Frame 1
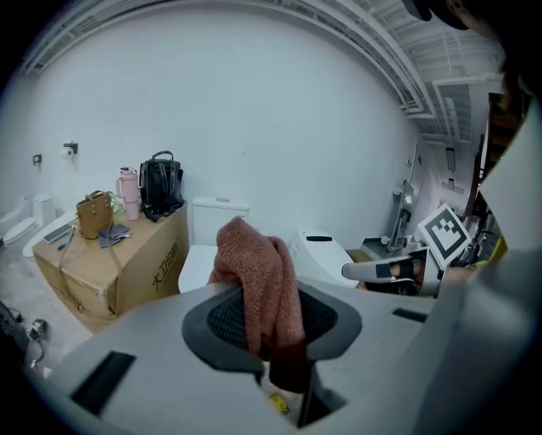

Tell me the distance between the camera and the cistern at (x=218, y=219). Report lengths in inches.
30 inches.
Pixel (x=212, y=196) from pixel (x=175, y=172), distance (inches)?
13 inches.
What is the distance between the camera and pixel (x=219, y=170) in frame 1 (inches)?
33 inches.
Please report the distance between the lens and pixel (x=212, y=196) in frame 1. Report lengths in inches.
36 inches.
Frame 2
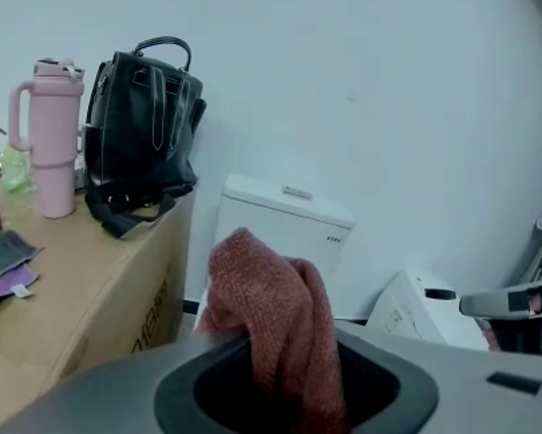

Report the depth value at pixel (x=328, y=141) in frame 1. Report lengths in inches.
40 inches.
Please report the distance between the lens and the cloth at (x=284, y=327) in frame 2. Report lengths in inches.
3 inches.
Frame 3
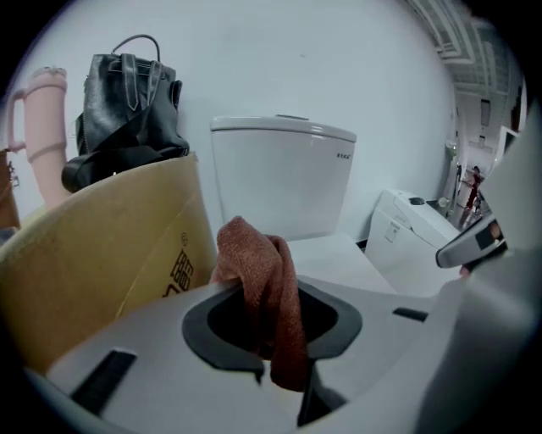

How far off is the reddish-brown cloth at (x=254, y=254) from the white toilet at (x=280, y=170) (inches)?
9 inches.
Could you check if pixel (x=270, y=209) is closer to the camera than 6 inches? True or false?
False.
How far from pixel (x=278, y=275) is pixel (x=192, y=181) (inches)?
15 inches.
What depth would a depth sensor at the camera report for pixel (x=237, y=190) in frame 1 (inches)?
37 inches.
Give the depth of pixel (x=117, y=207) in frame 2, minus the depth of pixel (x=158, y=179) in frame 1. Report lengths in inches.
-9 inches.
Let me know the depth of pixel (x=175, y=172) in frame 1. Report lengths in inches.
25 inches.
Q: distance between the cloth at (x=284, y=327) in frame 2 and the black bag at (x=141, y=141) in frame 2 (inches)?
17 inches.
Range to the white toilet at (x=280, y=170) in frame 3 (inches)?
10 inches.
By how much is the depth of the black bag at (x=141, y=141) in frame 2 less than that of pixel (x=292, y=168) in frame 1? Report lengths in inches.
26 inches.
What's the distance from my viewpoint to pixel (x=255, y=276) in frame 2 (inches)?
3 inches.
